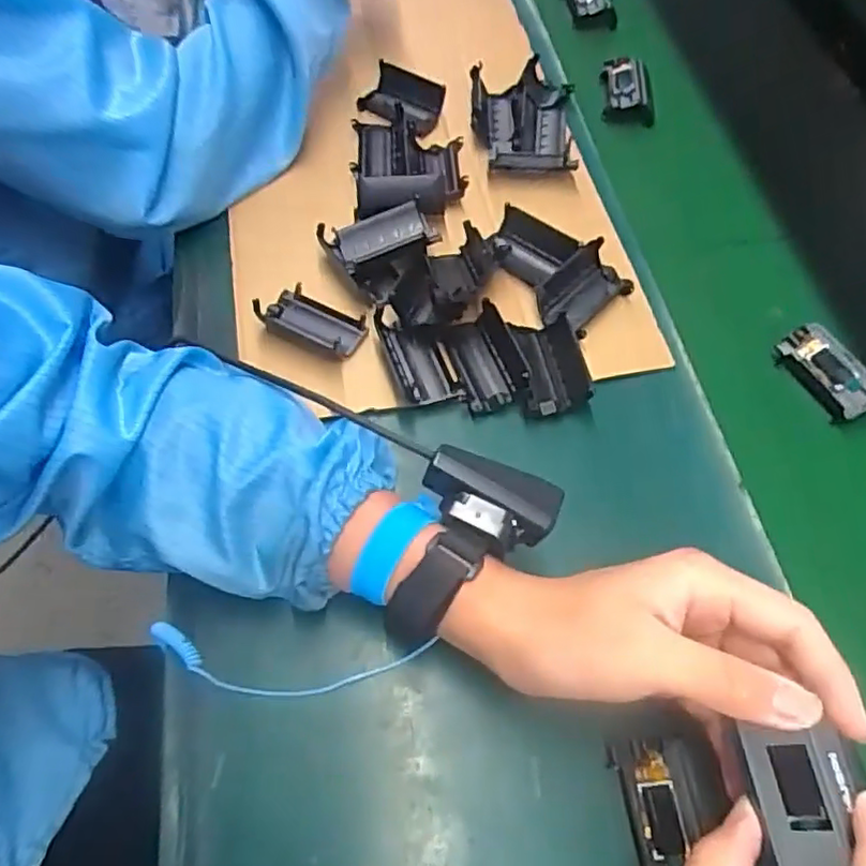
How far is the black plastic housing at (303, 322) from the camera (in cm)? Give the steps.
Opposite edges: (253, 299), (356, 351)
Physical span ≈ 8.2 cm
Apparent span = √((356 − 253)² + (351 − 299)²) = 115 px
Focal length ≈ 670 px
Distance = focal length × physical span ÷ apparent span = 670 × 8.2 ÷ 115 = 47.8 cm
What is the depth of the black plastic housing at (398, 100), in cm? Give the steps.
Opposite edges: (361, 96), (434, 128)
Physical span ≈ 7.0 cm
Apparent span = √((434 − 361)² + (128 − 96)²) = 80 px
Distance = focal length × physical span ÷ apparent span = 670 × 7.0 ÷ 80 = 58.6 cm
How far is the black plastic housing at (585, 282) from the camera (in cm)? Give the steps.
Opposite edges: (546, 325), (610, 266)
Physical span ≈ 6.3 cm
Apparent span = √((610 − 546)² + (325 − 266)²) = 87 px
Distance = focal length × physical span ÷ apparent span = 670 × 6.3 ÷ 87 = 48.5 cm
